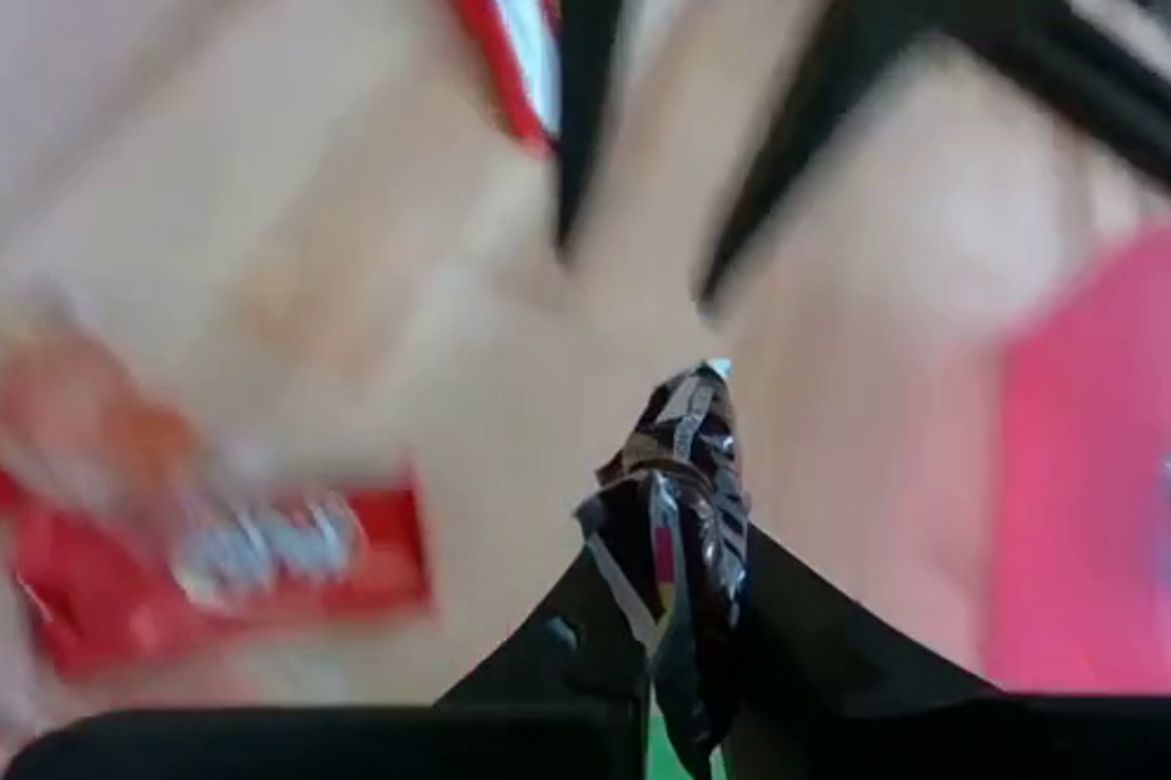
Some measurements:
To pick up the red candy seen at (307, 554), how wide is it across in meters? I'd say 0.028 metres.
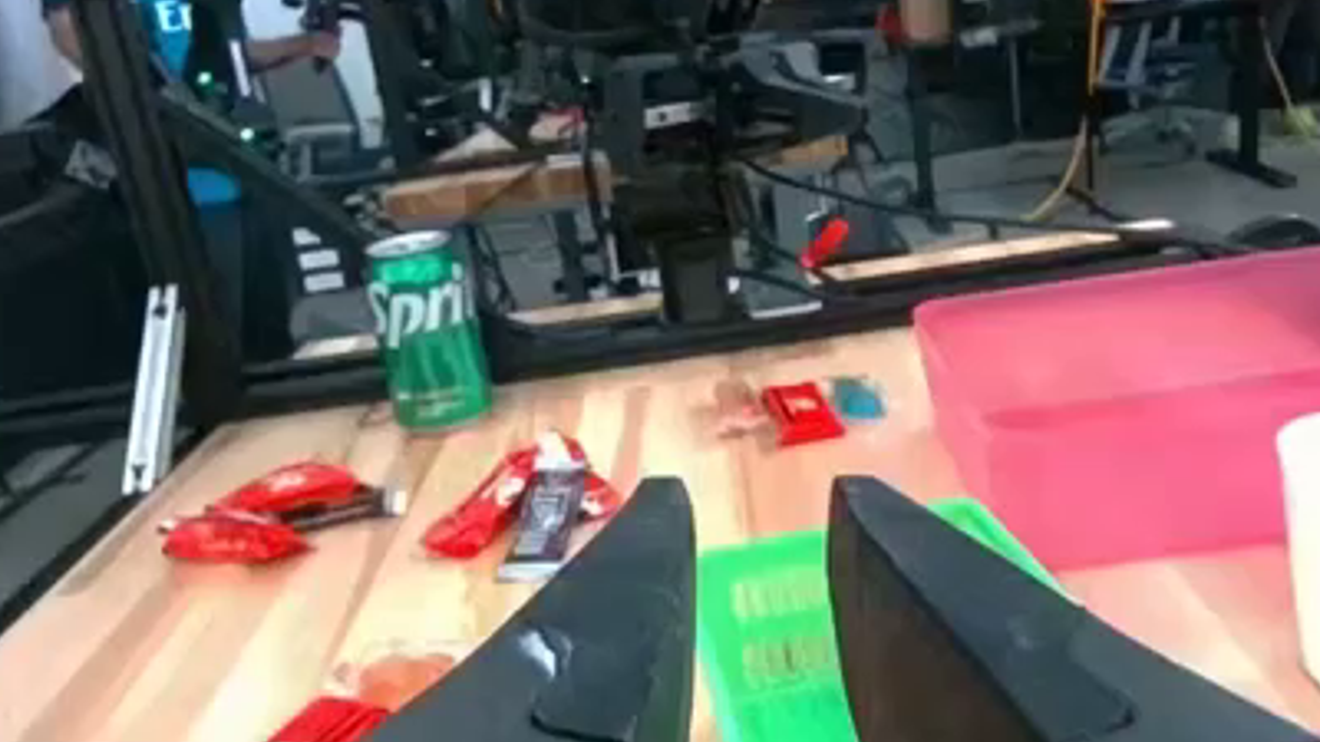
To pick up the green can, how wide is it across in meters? I'd say 0.059 metres.
